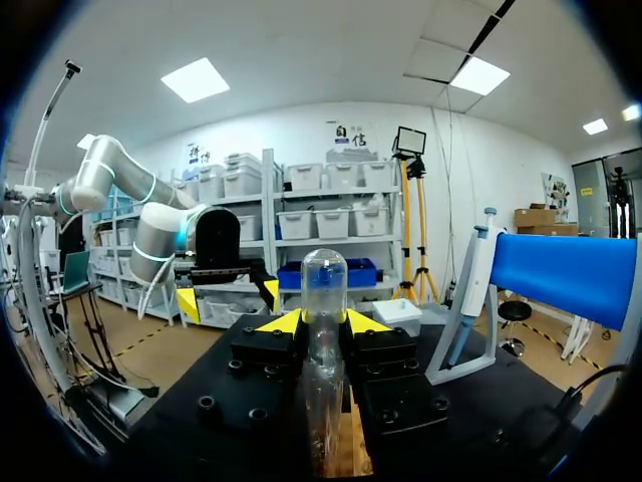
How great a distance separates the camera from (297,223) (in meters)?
1.754

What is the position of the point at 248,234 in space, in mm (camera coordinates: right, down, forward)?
(-712, 2, 1875)

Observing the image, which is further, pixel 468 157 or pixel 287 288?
pixel 468 157

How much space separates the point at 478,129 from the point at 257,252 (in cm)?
351.4

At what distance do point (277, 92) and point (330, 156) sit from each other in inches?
39.72

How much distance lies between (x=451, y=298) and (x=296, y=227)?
202.9 centimetres

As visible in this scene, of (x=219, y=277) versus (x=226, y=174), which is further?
(x=226, y=174)

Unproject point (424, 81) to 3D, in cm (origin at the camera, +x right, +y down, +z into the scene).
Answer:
(112.0, -171.1, 172.7)

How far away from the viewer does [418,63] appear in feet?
4.727

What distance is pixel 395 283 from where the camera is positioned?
1.755 metres

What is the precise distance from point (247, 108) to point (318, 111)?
3.045ft

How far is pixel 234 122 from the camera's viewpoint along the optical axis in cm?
236.5

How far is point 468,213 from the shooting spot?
225.4 cm

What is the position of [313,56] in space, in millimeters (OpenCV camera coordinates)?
(-109, -1644, 1452)

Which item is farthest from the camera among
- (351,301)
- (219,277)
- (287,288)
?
(351,301)

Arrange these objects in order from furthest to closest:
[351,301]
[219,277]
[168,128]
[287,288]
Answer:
[168,128]
[351,301]
[287,288]
[219,277]

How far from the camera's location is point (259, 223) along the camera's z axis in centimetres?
197.7

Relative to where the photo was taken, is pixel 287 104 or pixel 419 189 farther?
pixel 287 104

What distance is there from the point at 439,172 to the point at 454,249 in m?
0.969

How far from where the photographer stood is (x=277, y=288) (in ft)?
0.792

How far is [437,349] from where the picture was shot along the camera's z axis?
28.1cm

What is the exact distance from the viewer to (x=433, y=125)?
88.45 inches

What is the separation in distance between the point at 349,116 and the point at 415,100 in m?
0.922
